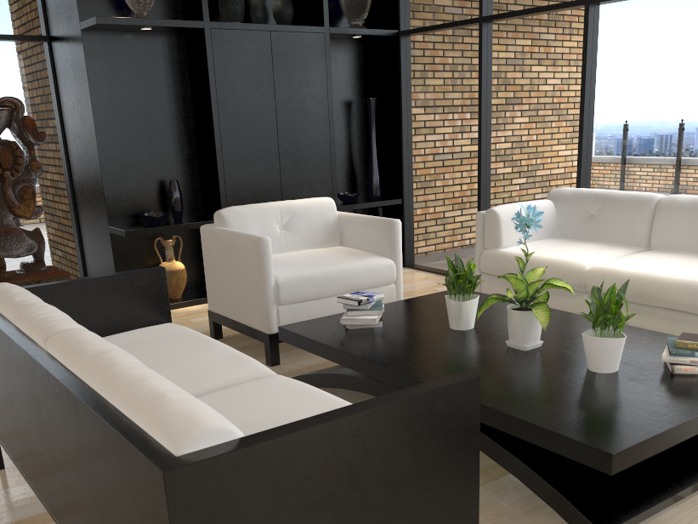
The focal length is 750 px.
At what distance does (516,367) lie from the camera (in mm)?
3036

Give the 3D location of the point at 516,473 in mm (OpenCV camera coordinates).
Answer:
(589, 739, 2554)

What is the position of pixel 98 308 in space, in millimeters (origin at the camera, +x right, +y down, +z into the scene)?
(-1072, 201, 3248)

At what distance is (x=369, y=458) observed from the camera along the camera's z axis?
64.0 inches

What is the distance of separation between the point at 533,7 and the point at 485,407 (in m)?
3.83

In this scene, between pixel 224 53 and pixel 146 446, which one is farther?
pixel 224 53

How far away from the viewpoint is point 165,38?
5933 mm

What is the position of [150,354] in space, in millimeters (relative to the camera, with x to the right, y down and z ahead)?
(-767, 357, 2911)

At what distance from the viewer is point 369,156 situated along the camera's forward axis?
7144 millimetres

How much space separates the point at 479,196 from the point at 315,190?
1360 mm

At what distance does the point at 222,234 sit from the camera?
4.56m

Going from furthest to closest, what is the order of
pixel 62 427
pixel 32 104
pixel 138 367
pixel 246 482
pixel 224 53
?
pixel 32 104, pixel 224 53, pixel 62 427, pixel 138 367, pixel 246 482

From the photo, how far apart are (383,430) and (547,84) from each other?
4.45 metres

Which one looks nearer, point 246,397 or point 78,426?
point 78,426

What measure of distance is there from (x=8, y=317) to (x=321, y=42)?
431 centimetres

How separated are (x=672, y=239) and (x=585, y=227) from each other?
0.64 m

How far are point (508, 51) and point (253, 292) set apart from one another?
113 inches

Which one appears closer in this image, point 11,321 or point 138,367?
point 138,367

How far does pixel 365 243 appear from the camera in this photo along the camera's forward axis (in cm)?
498

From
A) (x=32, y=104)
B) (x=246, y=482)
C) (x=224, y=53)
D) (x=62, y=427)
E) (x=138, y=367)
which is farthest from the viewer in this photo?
(x=32, y=104)

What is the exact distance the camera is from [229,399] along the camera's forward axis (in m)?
2.38

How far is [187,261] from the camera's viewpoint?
20.4 feet

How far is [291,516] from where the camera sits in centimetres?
152
